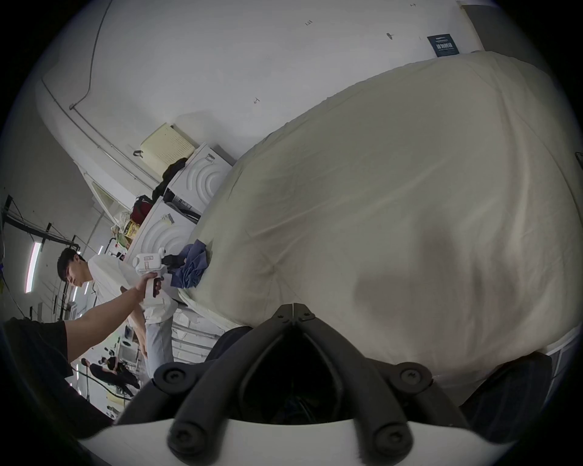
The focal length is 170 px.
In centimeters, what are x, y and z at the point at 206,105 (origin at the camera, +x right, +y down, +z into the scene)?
(-70.3, -105.6, 105.5)

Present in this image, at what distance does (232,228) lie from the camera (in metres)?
0.555

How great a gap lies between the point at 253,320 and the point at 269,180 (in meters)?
0.423

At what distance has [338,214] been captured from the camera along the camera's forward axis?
0.895ft

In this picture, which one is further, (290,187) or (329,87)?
(329,87)

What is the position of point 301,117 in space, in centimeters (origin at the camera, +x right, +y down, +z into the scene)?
(5.4, -66.4, 84.8)

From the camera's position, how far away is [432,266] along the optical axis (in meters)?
0.139

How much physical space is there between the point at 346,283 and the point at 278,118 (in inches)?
49.77

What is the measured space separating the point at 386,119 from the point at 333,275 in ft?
1.256

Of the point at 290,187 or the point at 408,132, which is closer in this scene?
the point at 408,132

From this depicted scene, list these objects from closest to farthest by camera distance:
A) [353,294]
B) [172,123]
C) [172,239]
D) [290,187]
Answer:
[353,294] < [290,187] < [172,239] < [172,123]

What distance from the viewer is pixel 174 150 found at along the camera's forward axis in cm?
123.2

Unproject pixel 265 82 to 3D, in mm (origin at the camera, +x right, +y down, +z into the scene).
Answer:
(-175, -996, 848)

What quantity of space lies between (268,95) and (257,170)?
698mm

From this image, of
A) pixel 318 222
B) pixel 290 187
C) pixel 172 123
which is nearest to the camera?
pixel 318 222

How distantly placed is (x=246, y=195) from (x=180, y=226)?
76.4 centimetres

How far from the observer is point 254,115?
1095 mm

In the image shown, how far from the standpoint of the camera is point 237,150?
1446 mm

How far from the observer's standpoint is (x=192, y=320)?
91.9 cm

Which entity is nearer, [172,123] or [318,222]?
[318,222]

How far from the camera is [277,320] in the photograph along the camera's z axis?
0.291 ft

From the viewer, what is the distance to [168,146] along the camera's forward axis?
3.909 ft

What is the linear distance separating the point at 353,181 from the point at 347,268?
0.162m
